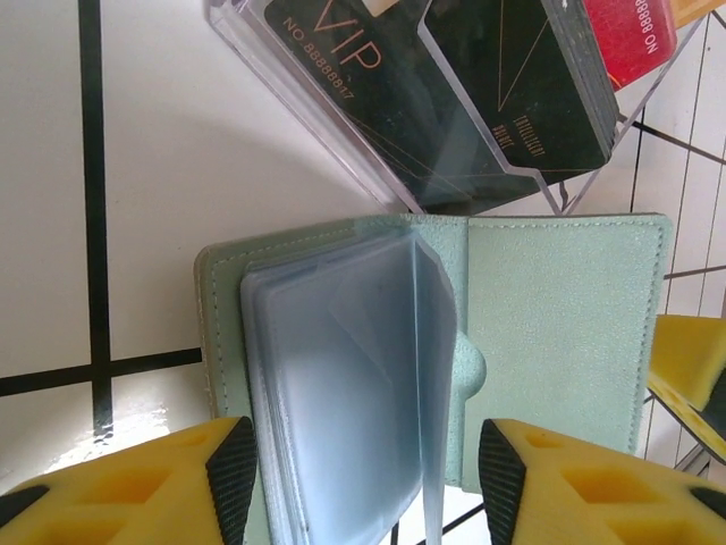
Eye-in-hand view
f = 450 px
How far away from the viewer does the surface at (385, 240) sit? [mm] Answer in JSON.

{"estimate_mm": 133}

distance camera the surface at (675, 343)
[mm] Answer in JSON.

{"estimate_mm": 167}

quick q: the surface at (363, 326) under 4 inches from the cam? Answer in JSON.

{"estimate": false}

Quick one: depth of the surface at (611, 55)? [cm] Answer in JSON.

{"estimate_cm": 13.3}

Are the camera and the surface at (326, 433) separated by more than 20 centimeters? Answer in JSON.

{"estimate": false}

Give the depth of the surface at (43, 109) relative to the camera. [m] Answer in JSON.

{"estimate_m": 0.089}

